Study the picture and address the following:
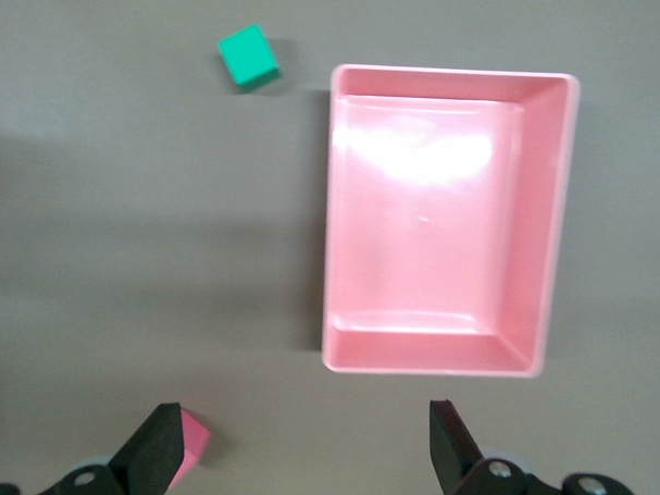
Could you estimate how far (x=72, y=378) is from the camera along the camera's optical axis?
0.578m

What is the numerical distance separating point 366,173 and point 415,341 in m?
0.222

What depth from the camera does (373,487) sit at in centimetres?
60.4

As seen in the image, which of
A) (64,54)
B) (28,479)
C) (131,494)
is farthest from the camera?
(28,479)

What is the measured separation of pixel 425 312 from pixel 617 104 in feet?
1.132

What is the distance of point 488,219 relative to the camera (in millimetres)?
532

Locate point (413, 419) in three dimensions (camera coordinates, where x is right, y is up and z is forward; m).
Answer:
(0.118, -0.241, 0.583)

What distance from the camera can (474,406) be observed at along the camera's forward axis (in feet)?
1.900

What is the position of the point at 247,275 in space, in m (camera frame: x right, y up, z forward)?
(-0.107, -0.037, 0.549)

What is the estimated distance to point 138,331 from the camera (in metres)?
0.564

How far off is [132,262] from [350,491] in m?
0.446

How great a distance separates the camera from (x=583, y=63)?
497 millimetres

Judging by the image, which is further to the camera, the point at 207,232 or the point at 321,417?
the point at 321,417

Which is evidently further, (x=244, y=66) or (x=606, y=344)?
(x=606, y=344)

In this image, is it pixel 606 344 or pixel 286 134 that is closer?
pixel 286 134

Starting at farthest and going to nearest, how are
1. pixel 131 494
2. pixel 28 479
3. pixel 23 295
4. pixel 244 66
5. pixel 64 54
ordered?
pixel 28 479, pixel 23 295, pixel 64 54, pixel 244 66, pixel 131 494

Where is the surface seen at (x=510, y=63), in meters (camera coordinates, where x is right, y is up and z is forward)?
(0.215, 0.219, 0.498)

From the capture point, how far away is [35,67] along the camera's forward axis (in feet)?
1.658

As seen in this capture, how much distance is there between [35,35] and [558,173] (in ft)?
2.013

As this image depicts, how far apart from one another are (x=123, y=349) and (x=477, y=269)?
0.486m

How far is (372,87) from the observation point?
0.471m

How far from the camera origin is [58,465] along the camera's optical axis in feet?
1.977

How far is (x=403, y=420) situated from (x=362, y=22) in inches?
20.40
